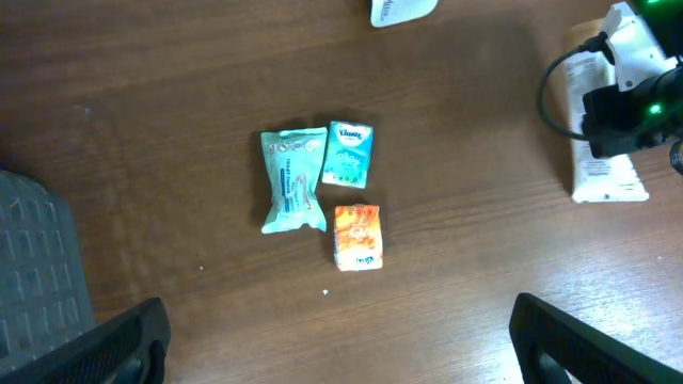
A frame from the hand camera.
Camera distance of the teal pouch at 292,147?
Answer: 0.394 m
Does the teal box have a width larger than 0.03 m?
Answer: yes
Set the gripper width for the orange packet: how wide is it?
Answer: 0.052 m
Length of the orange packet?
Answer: 0.076 m
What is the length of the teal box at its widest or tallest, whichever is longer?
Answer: 0.074 m
